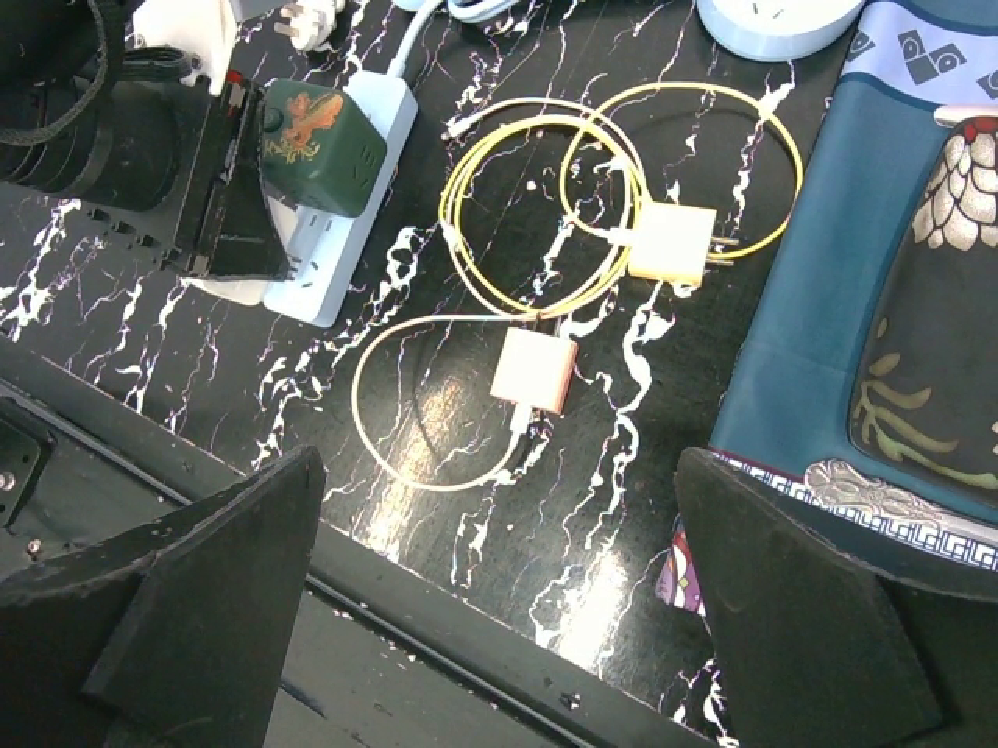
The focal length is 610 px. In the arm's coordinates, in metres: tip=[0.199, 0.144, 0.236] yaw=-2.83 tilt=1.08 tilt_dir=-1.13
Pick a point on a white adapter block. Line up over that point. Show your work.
White adapter block: at (328, 242)
Going straight down, the gripper lands at: (593, 482)
Gap right in the picture ≈ -0.162 m
Gap up in the picture ≈ 0.156 m
Picture right, in the arm's axes = (cos(yaw), sin(yaw)) = (cos(-2.83), sin(-2.83)) = (-0.952, -0.307)
Picture up, in the arm's axes = (-sin(yaw), cos(yaw)) = (0.307, -0.952)
Move = gap right * picture right + gap up * picture up = -0.162 * (-0.952, -0.307) + 0.156 * (0.307, -0.952) = (0.202, -0.099) m
Target = tip + move = (0.199, 0.144) + (0.202, -0.099) = (0.401, 0.045) m
Distance to move = sqrt(0.202^2 + (-0.099)^2) = 0.225 m
Lined up before the move (within 0.02 m)? 0.225 >= 0.02, so no
